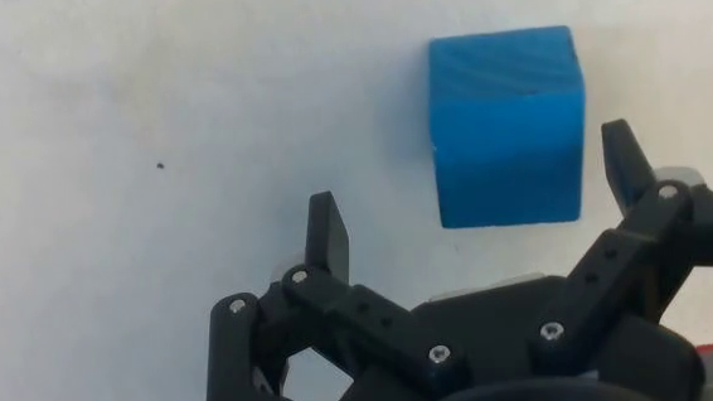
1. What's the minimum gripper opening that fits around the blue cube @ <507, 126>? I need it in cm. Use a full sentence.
The breadth of the blue cube @ <507, 126> is about 4.8 cm.
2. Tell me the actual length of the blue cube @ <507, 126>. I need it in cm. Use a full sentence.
The longest measurement of the blue cube @ <507, 126> is around 6.8 cm.
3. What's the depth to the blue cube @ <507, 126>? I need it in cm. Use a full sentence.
From the lens, the blue cube @ <507, 126> is about 24.2 cm away.
